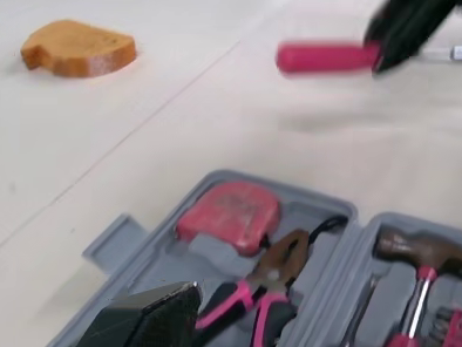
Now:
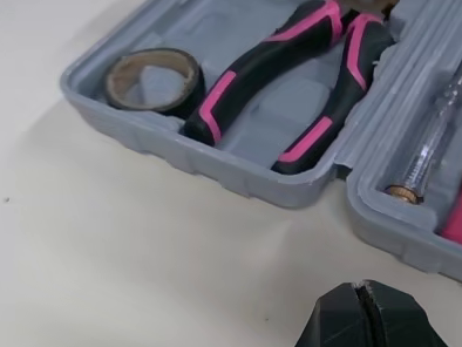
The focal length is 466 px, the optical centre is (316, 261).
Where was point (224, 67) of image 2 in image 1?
hidden
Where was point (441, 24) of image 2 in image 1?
[330, 297]
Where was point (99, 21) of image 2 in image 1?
[59, 302]
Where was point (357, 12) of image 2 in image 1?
[264, 289]
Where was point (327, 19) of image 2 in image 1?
[239, 302]
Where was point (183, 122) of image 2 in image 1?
out of view
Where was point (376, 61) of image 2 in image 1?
[278, 339]
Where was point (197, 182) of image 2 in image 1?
out of view
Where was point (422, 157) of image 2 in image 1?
out of view
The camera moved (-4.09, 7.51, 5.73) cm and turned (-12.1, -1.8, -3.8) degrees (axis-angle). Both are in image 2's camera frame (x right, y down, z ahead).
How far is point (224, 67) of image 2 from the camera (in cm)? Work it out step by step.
In image 1: hidden, so can't triangulate
Estimated depth: about 20.7 cm
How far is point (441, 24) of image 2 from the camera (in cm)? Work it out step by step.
In image 1: (330, 297)
Lens distortion: small
With the camera's turn undone = (330, 297) rotated by (12.1, 1.8, 3.8) degrees = (346, 200)
Shift in y = 200 - 24 = 176 px
Pixels from centre = 200 - 261 = -61 px
Depth = (focal length * move down - pixels from centre * move ahead) / shift = (466 * 7.51 - (-61) * 5.73) / 176 = (3499.66 - (-349.53)) / 176 = 3849.19 / 176 = 21.9 cm
